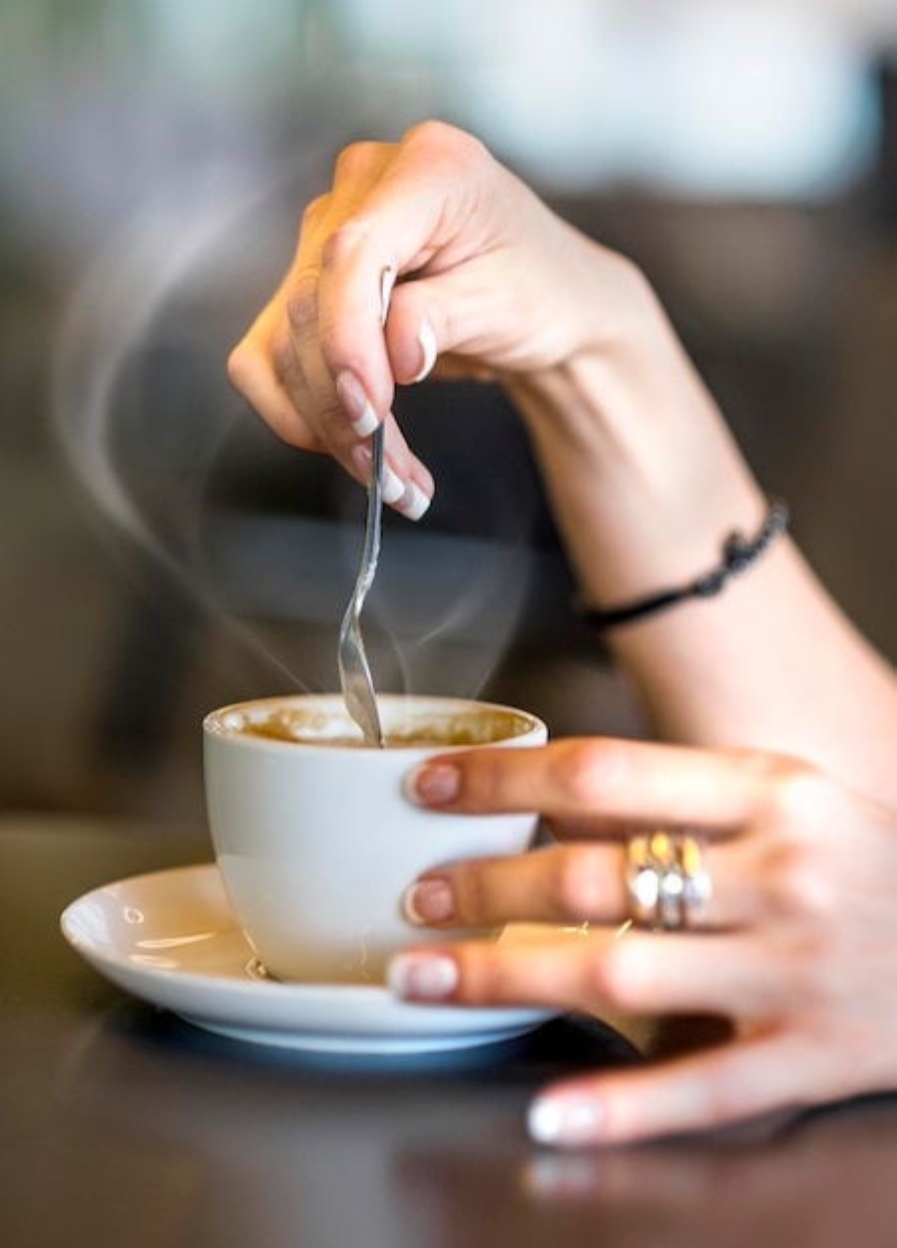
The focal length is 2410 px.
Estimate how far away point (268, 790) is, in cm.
54.5
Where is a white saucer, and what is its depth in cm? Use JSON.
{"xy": [228, 979], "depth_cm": 52.7}
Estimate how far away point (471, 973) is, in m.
0.519
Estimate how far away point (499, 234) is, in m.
0.736
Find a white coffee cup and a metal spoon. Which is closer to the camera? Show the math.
White coffee cup: at (343, 822), depth ≈ 53.8 cm
Metal spoon: at (353, 611), depth ≈ 59.6 cm
Depths: 53.8 < 59.6
Answer: white coffee cup
